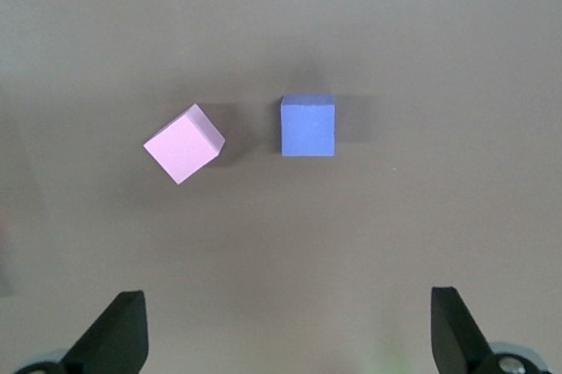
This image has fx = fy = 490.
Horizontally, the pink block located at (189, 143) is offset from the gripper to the left.
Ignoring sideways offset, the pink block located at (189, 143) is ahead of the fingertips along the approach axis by 37.9 cm.
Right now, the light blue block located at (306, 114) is 38.2 cm from the gripper tips.
